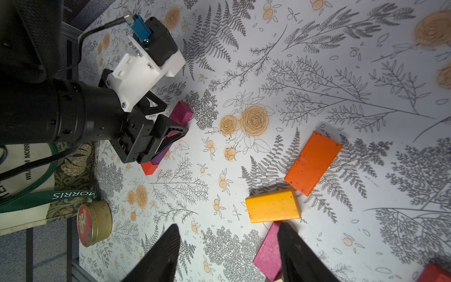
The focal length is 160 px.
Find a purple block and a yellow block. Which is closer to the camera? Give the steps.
Purple block: pixel (182, 113), depth ≈ 26.3 cm
Yellow block: pixel (274, 206), depth ≈ 18.6 cm
Depths: 18.6 < 26.3
Closer to the camera: yellow block
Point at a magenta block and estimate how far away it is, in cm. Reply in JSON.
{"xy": [266, 260], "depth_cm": 18.9}
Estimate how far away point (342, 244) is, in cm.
16.5
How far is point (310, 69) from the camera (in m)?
0.181
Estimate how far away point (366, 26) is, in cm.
15.7
